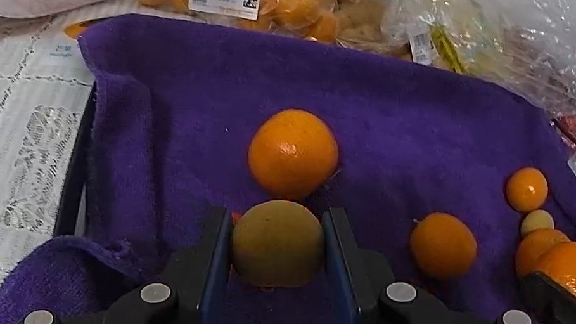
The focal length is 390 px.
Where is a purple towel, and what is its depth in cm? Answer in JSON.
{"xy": [185, 93], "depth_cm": 22.1}
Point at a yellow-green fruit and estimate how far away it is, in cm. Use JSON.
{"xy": [277, 245], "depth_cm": 10.3}
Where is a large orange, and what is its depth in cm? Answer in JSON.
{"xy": [294, 153], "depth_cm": 17.0}
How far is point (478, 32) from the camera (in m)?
0.275
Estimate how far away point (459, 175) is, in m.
0.244
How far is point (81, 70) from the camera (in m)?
0.217
